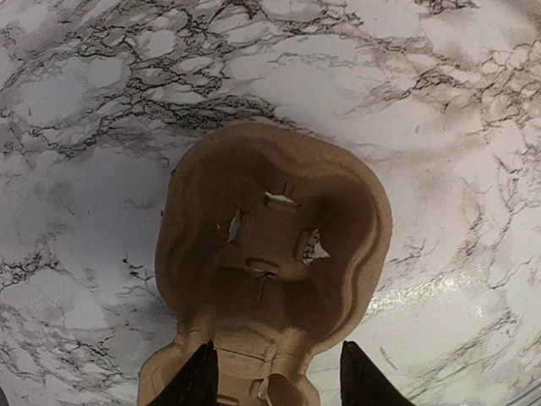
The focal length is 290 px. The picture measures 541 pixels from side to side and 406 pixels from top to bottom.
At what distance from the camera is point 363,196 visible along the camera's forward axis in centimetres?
12.7

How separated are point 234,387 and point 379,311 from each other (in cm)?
11.4

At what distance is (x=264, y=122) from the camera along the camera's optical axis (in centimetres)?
16.3

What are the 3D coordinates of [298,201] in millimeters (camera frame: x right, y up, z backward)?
(13, 4, -163)

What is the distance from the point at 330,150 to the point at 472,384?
24.4cm

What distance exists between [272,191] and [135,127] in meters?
0.097

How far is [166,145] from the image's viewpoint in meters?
0.163

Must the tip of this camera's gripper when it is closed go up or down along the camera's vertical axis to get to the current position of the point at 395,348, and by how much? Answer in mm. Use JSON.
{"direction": "down", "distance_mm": 46}

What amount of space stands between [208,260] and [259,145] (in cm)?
7.1

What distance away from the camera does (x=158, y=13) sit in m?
0.156

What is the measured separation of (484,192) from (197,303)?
0.202 metres

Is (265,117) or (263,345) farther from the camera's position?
(265,117)

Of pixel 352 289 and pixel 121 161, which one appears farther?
pixel 121 161

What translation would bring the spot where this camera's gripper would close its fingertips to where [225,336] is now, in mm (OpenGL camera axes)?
(-25, -9, -35)

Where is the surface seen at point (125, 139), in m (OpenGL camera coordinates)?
(-0.097, 0.044, -0.163)

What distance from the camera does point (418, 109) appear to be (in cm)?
16.4

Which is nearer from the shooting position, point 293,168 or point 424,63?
point 293,168

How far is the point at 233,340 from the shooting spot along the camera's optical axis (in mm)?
127

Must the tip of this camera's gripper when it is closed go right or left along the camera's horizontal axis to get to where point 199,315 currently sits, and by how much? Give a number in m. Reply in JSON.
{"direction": "left", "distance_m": 0.039}

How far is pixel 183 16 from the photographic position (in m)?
0.157

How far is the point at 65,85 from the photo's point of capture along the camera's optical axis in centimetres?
15.9

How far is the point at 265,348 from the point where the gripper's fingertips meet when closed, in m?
0.039

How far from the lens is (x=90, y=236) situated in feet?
0.548

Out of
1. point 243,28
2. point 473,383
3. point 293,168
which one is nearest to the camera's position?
point 293,168

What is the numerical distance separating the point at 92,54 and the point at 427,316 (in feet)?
1.005

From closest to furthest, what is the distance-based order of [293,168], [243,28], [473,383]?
[293,168]
[243,28]
[473,383]

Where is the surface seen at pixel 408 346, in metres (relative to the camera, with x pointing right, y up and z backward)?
(0.096, -0.099, -0.175)
